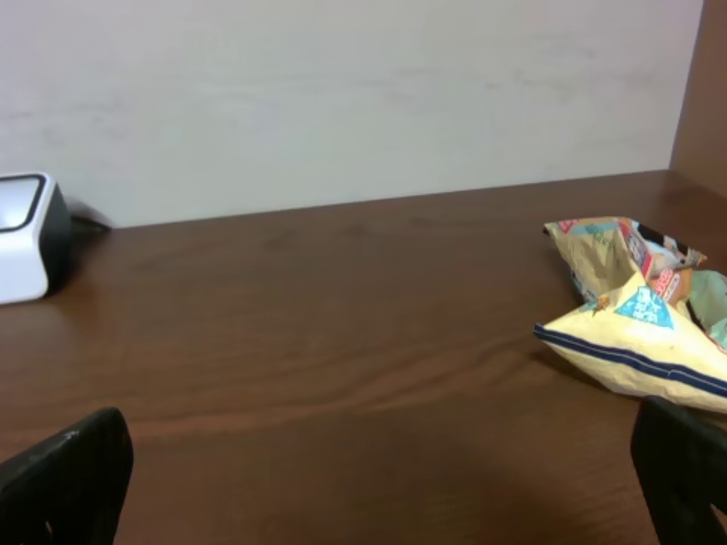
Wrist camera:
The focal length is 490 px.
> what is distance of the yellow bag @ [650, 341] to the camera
276mm.
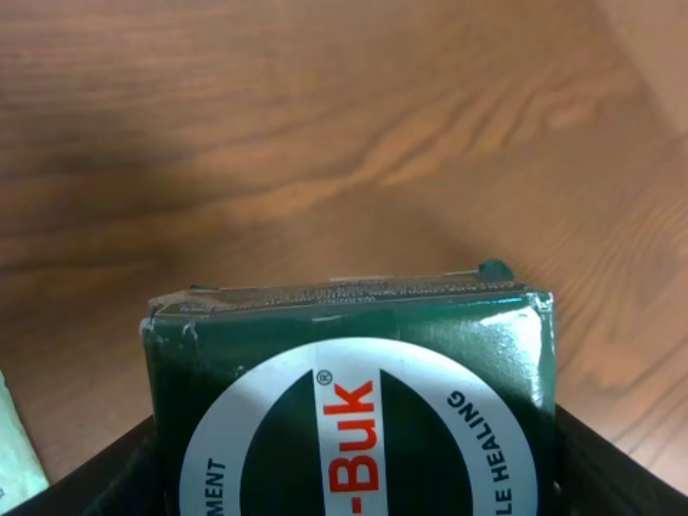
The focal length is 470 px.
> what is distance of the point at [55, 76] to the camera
207mm.
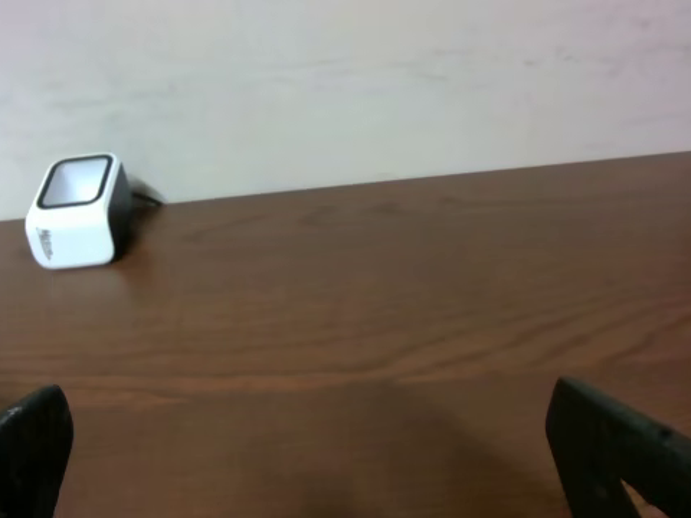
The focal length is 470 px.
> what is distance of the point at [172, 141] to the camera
538mm.
